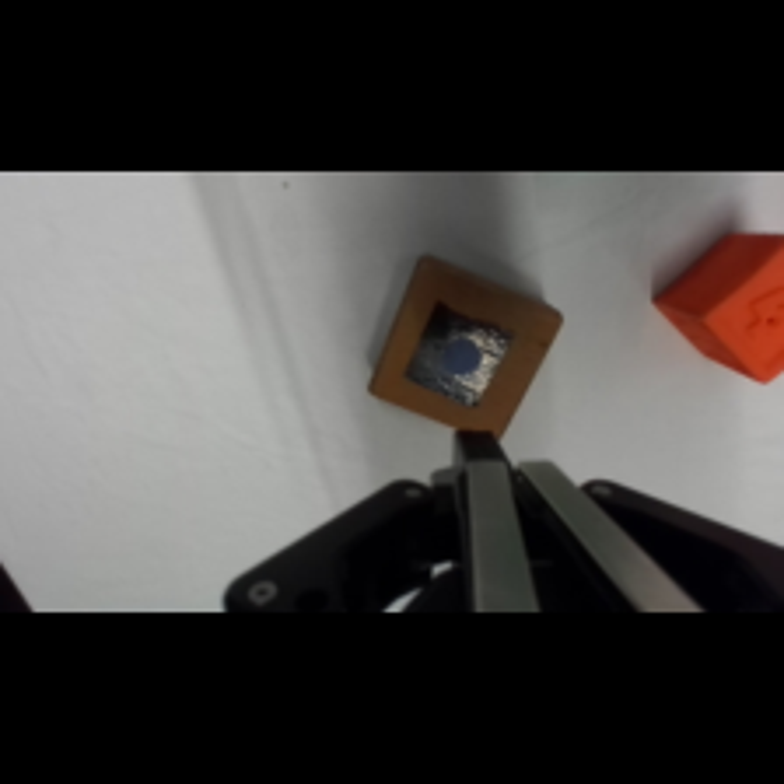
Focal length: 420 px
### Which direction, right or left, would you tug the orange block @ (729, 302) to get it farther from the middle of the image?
right

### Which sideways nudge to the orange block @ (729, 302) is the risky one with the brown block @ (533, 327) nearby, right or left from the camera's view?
left

